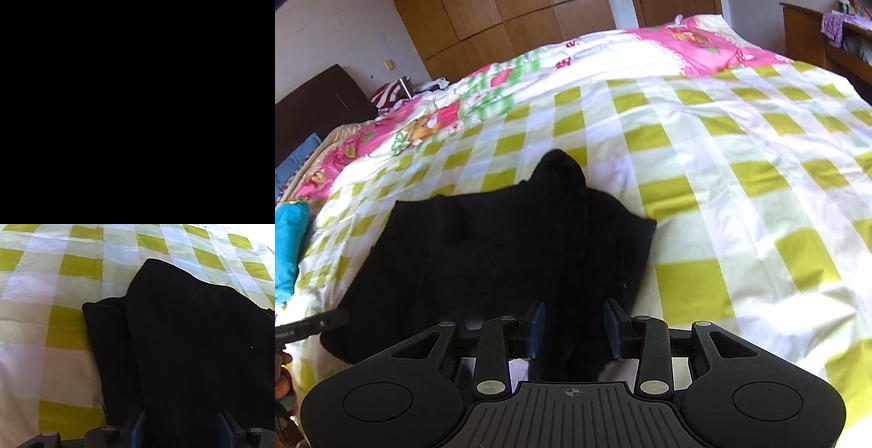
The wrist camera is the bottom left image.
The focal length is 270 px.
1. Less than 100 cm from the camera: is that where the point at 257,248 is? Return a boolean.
True
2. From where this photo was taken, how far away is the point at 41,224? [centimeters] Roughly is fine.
40 cm.
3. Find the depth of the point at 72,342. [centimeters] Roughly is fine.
23 cm.
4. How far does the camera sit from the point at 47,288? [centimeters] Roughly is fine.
28 cm.
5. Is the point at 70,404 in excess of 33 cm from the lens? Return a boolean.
False
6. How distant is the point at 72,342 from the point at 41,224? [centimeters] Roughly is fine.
27 cm.
